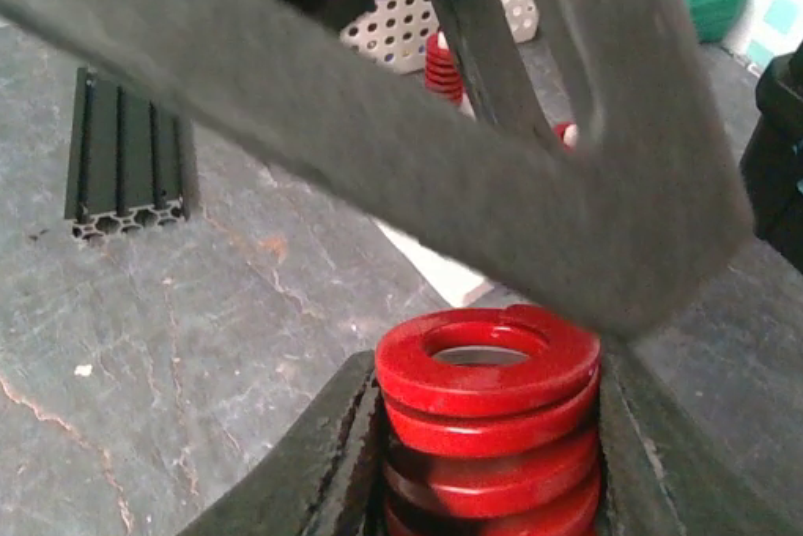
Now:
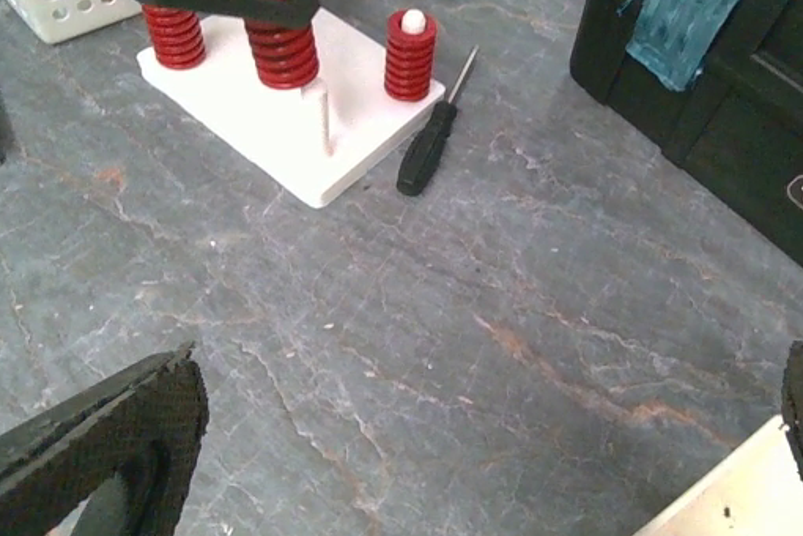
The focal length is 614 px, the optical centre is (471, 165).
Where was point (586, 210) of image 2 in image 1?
[736, 354]
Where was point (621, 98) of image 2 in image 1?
[783, 236]
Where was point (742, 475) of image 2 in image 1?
out of view
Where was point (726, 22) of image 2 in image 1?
out of view
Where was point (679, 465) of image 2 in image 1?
out of view
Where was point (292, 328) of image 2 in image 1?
hidden
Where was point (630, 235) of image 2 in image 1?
[786, 391]
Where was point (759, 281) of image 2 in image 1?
out of view
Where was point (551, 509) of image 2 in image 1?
out of view
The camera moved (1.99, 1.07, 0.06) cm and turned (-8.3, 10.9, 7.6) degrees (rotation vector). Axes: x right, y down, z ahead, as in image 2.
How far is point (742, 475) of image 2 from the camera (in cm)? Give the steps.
In image 1: out of view, so can't triangulate
Depth by eye ~ 29.1 cm
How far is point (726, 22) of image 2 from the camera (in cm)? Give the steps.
In image 1: out of view, so can't triangulate
Depth by eye ~ 31.9 cm
